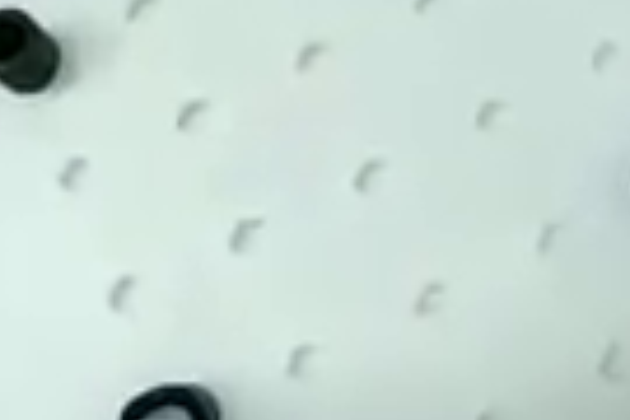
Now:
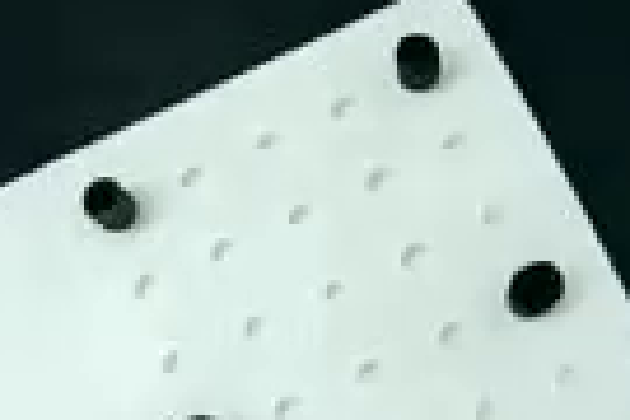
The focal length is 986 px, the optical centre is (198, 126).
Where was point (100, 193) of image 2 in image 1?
[1, 32]
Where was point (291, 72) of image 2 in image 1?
out of view
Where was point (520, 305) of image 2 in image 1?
out of view
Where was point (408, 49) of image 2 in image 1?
out of view
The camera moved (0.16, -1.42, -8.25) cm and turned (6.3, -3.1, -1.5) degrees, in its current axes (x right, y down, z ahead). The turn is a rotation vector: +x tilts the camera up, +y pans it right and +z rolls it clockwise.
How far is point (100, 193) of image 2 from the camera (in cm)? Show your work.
Match in image 1: (1, 32)
Lens distortion: small
Corrected for the turn = (1, 32) rotated by (-6.3, 3.1, 1.5) degrees = (58, 137)
Parallax in y = 137 − 193 = -56 px
Pixels from centre = 137 − 126 = 11 px
Depth = (focal length × move down − pixels from centre × move ahead) ÷ parallax = (986 × (-1.42) − 11 × (-8.25)) ÷ (-56) = (-1400.12 − (-90.75)) ÷ (-56) = -1309.37 ÷ (-56) = 23.4 cm
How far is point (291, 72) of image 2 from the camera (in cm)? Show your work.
Match in image 1: out of view, so can't triangulate
Depth by eye ≈ 24.1 cm
